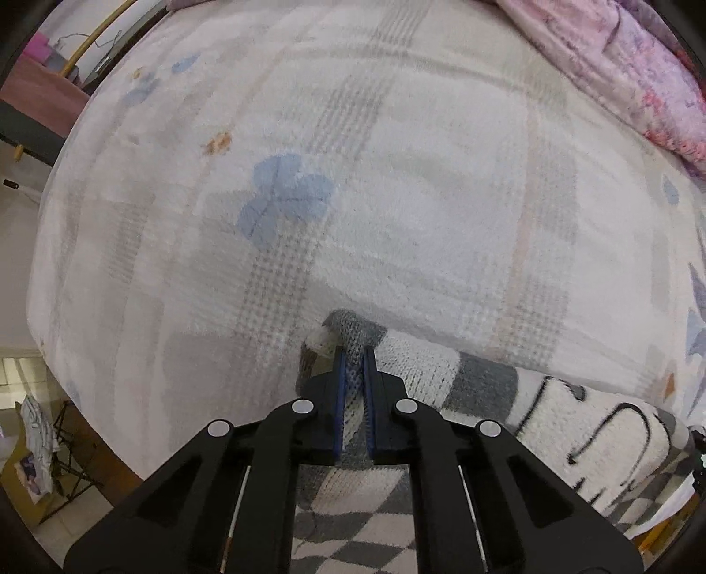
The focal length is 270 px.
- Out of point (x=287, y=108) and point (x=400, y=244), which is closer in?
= point (x=400, y=244)
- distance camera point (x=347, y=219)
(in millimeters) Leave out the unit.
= 231
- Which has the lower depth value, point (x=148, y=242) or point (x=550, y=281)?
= point (x=550, y=281)
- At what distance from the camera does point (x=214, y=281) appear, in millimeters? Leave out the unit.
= 242
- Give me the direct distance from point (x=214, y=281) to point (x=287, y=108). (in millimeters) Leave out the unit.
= 209
